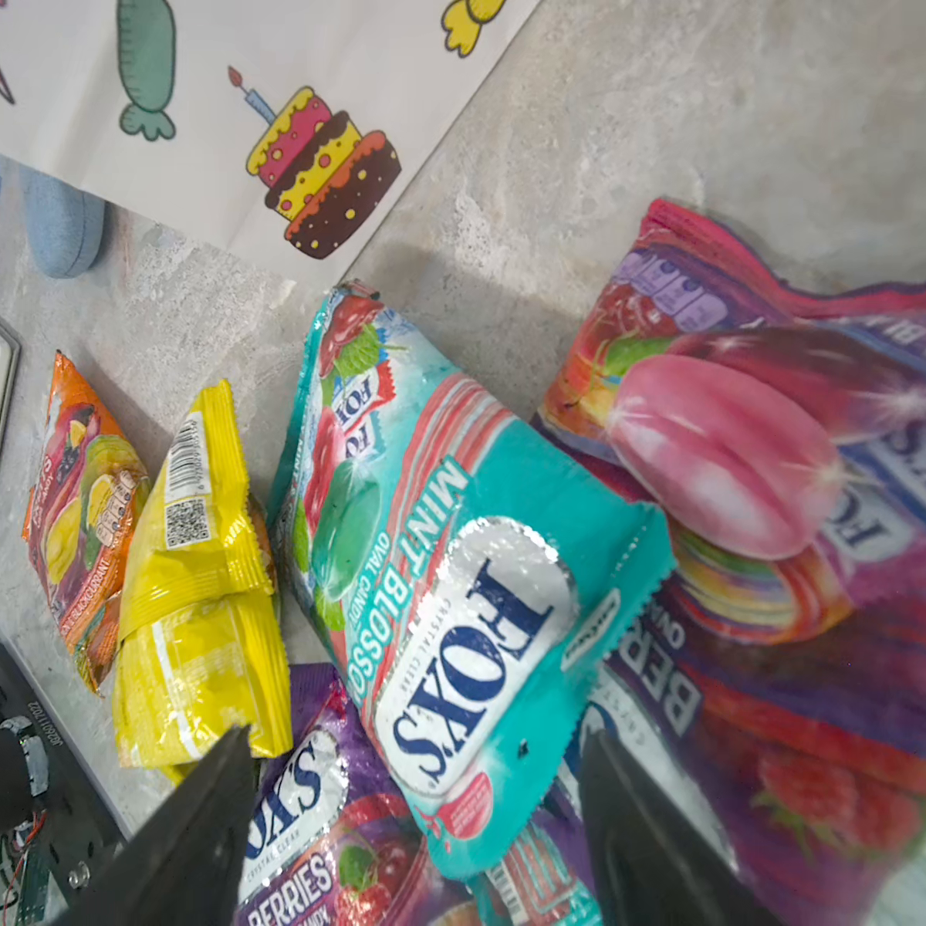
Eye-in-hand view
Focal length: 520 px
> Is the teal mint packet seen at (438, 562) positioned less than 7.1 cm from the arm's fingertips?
yes
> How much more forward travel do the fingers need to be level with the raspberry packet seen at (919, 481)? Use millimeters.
12 mm
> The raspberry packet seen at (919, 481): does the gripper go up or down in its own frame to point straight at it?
up
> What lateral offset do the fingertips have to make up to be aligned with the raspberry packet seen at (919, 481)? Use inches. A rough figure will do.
right by 3 in
